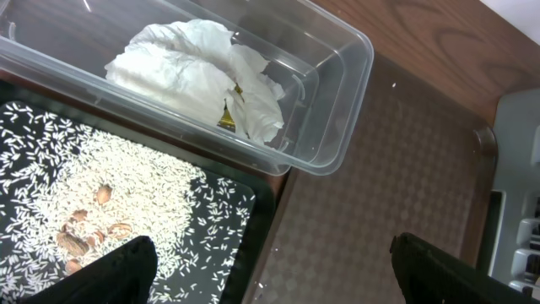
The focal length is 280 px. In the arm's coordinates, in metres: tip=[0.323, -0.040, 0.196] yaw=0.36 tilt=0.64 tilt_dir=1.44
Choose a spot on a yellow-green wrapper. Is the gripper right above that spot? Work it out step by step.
Yellow-green wrapper: at (226, 119)
Spot straight below the gripper: (207, 203)
Gap right in the picture ≈ 0.009 m
Gap up in the picture ≈ 0.079 m
Picture right, in the arm's axes = (cos(yaw), sin(yaw)) = (cos(0.36), sin(0.36)) = (0.936, 0.352)
Picture up, in the arm's axes = (-sin(yaw), cos(yaw)) = (-0.352, 0.936)
Move = gap right × picture right + gap up × picture up = 0.009 × (0.936, 0.352) + 0.079 × (-0.352, 0.936) = (-0.019, 0.077) m
Goal = tip + move = (0.323, -0.040) + (-0.019, 0.077) = (0.304, 0.037) m
Length of the move = √((-0.019)² + 0.077²) = 0.079 m
Lined up (within 0.02 m)? 0.079 ≥ 0.02, so no
